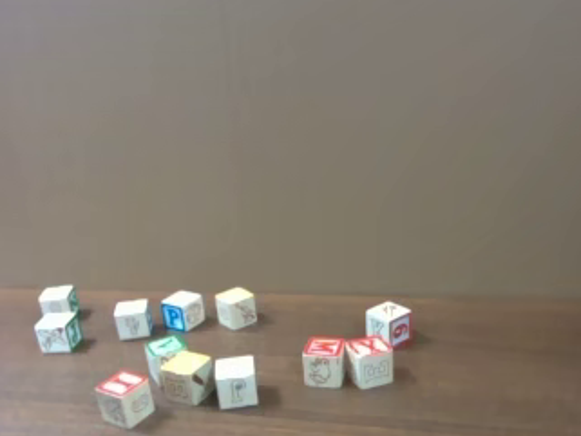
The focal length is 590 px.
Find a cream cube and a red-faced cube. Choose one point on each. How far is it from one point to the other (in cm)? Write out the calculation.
Cream cube: pixel (236, 377), depth ≈ 44.9 cm
Red-faced cube: pixel (123, 389), depth ≈ 44.0 cm
Gap across the image ≈ 8.3 cm
Depth gap = 44.9 - 44.0 = 0.9 cm
Straight-line distance = sqrt(gap across the image^2 + depth gap^2) = sqrt(8.3^2 + 0.9^2) = 8.3 cm
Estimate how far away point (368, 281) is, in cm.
64.0
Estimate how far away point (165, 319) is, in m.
0.594
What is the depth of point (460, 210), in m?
0.587
